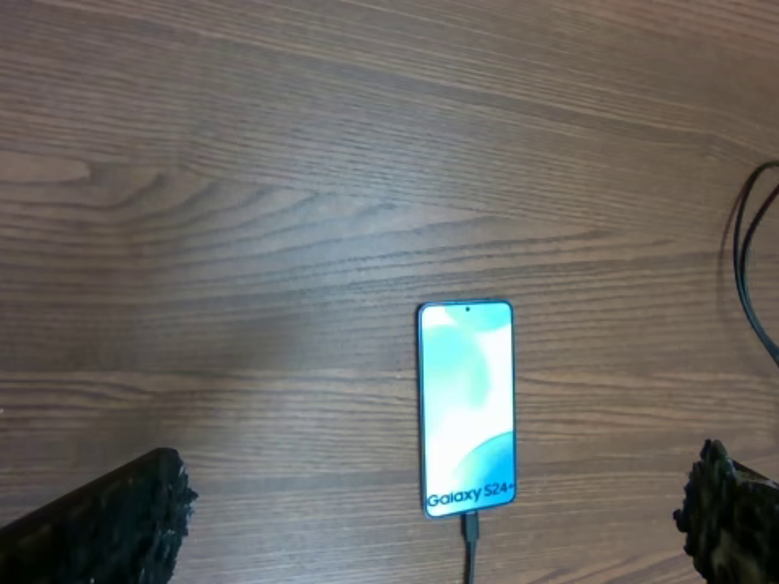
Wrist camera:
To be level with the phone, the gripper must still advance 0.250 meters.
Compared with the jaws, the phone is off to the right.
